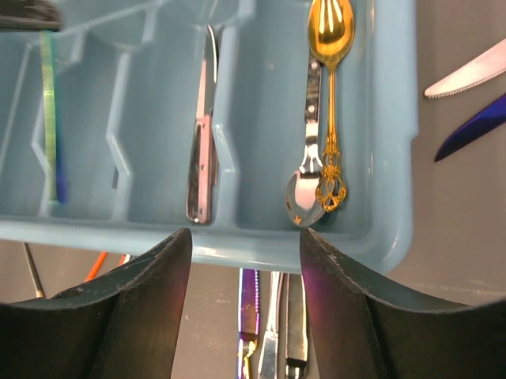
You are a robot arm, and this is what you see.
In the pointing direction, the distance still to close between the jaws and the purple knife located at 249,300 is 2.7 cm.
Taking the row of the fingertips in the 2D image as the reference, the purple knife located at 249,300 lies below it.
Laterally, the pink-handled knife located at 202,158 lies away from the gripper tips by 4.9 cm left.
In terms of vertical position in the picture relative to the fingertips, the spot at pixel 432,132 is further up.
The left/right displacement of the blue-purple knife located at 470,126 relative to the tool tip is 17.8 cm right.
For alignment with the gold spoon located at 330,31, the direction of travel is right.
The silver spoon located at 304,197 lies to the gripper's right.
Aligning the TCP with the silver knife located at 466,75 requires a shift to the right.
